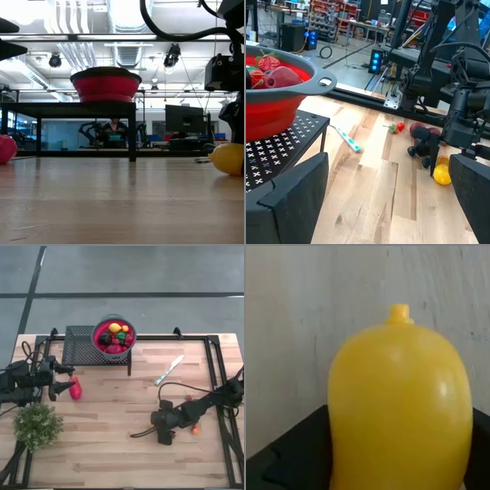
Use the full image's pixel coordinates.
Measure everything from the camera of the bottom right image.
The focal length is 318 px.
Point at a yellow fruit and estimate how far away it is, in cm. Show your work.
Location: (399, 418)
Edge pixels: (330, 422), (472, 428)
Span in pixels = sqrt((472 - 330)^2 + (428 - 422)^2) = 142 px
Physical span: about 3.9 cm
Distance = focal length * physical span / span in pixels = 318 * 3.9 / 142 = 8.7 cm
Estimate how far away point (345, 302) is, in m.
0.11
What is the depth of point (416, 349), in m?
0.09
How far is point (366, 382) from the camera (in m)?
0.08
